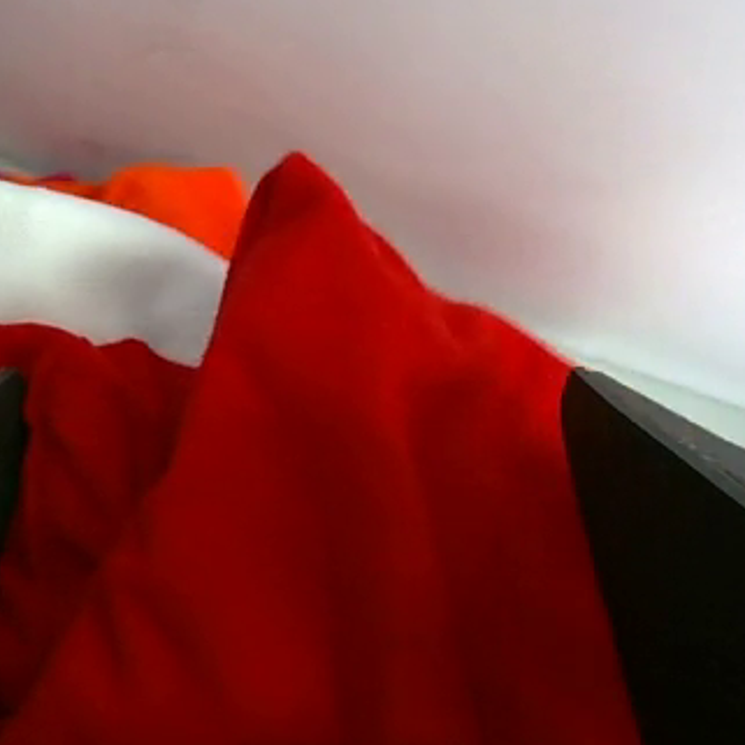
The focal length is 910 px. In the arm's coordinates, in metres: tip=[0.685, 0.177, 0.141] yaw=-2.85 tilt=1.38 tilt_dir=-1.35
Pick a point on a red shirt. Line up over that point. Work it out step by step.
Red shirt: pixel (344, 530)
Spot straight below the gripper: (292, 393)
Offset right in the image ≈ -0.003 m
Offset up in the image ≈ -0.028 m
Image right, in the arm's axes = (cos(yaw), sin(yaw)) = (cos(-2.85), sin(-2.85)) = (-0.958, -0.287)
Image up, in the arm's axes = (-sin(yaw), cos(yaw)) = (0.287, -0.958)
Move = offset right × image right + offset up × image up = -0.003 × (-0.958, -0.287) + (-0.028) × (0.287, -0.958) = (-0.005, 0.028) m
Goal = tip + move = (0.685, 0.177) + (-0.005, 0.028) = (0.680, 0.205) m
Length of the move = √((-0.005)² + 0.028²) = 0.028 m
Lined up to begin with (within 0.02 m)? 0.028 ≥ 0.02, so no
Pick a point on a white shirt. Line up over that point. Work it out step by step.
White shirt: pixel (87, 268)
Spot straight below the gripper: (292, 393)
Offset right in the image ≈ -0.034 m
Offset up in the image ≈ 0.019 m
Image right, in the arm's axes = (cos(yaw), sin(yaw)) = (cos(-2.85), sin(-2.85)) = (-0.958, -0.287)
Image up, in the arm's axes = (-sin(yaw), cos(yaw)) = (0.287, -0.958)
Move = offset right × image right + offset up × image up = -0.034 × (-0.958, -0.287) + 0.019 × (0.287, -0.958) = (0.038, -0.008) m
Goal = tip + move = (0.685, 0.177) + (0.038, -0.008) = (0.723, 0.169) m
Length of the move = √(0.038² + (-0.008)²) = 0.039 m
Lined up to begin with (within 0.02 m)? 0.039 ≥ 0.02, so no
